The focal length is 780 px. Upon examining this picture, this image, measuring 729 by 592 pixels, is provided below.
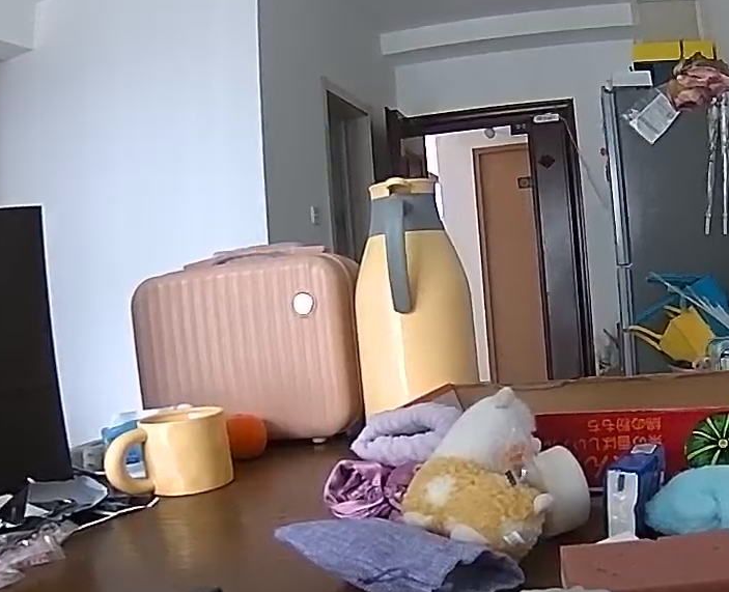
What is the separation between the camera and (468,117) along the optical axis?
521.5 centimetres

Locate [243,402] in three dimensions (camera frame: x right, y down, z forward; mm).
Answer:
(-158, 134, 983)

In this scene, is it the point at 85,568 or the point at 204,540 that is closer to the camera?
the point at 85,568

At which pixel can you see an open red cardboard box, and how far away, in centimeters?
[649, 421], 56.8 centimeters

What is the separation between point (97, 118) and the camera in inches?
141.42

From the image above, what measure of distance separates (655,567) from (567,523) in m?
0.146

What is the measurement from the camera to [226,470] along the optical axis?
80.0cm

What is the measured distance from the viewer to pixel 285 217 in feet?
11.565

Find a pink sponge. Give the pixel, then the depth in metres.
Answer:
(660, 567), 0.344 metres

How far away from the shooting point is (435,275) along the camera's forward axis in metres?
0.878

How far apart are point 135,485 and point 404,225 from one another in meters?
0.409

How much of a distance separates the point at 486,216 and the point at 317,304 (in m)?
4.711

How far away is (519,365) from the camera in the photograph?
17.794 feet

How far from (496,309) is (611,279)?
36.43 inches

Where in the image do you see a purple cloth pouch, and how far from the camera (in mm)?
(400,562), 409 mm

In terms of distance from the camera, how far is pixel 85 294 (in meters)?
3.617

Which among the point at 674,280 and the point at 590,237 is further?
the point at 590,237

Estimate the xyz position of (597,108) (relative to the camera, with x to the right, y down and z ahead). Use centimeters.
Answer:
(151.6, -129.4, 492.7)

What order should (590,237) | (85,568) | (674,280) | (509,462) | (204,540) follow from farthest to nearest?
1. (590,237)
2. (674,280)
3. (204,540)
4. (85,568)
5. (509,462)

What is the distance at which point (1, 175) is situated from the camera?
12.473 ft
